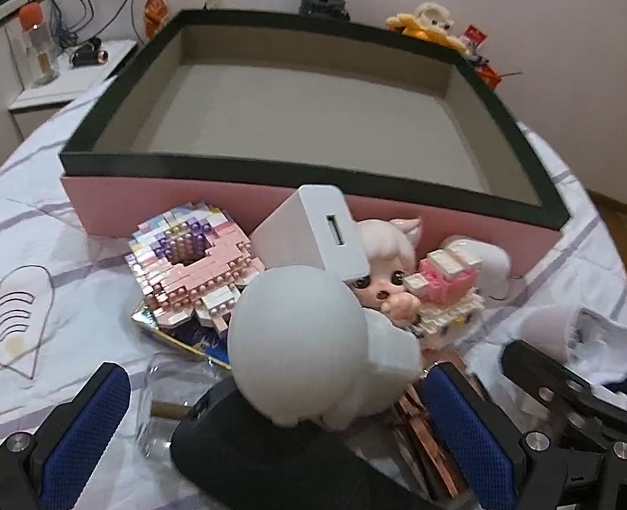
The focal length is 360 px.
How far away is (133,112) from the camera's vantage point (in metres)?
0.212

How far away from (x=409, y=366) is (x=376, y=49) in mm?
311

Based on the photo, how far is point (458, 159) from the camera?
0.901 ft

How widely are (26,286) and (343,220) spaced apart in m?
0.170

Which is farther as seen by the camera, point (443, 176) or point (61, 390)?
point (443, 176)

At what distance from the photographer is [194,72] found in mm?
291

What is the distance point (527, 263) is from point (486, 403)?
0.153 meters

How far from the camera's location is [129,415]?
0.417 feet

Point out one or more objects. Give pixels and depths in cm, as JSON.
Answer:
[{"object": "white charger", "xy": [318, 235], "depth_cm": 13.3}, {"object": "block-built model", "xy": [191, 270], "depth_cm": 13.7}]

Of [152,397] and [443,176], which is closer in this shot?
[152,397]

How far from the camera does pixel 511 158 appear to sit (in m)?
0.231

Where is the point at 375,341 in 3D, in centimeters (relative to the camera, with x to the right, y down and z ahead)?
(2.0, 2.8, 11.3)

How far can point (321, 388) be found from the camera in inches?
3.66

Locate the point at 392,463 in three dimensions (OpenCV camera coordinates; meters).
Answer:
(0.037, 0.092, 0.136)

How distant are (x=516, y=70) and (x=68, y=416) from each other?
1.554m

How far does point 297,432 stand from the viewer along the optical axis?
0.357ft

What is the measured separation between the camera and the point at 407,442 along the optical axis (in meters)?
0.129

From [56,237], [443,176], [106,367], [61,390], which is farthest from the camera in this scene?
[443,176]
